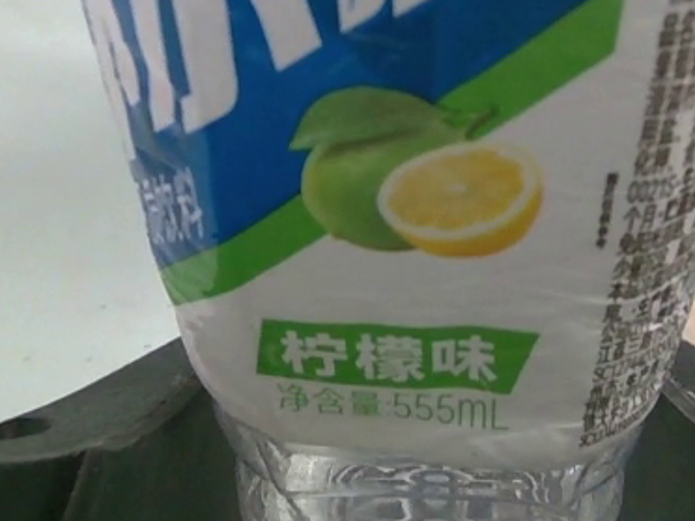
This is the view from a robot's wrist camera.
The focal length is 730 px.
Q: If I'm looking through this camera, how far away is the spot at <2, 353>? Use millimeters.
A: Roughly 391mm from the viewpoint.
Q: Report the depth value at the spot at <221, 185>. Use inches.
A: 2.7in or so.
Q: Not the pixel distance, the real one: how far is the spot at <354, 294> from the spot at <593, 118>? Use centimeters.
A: It comes to 2.9cm.
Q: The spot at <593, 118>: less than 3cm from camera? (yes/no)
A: No.
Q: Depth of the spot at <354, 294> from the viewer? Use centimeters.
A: The spot at <354, 294> sits about 7.4cm away.
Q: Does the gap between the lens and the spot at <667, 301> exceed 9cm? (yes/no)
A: No.
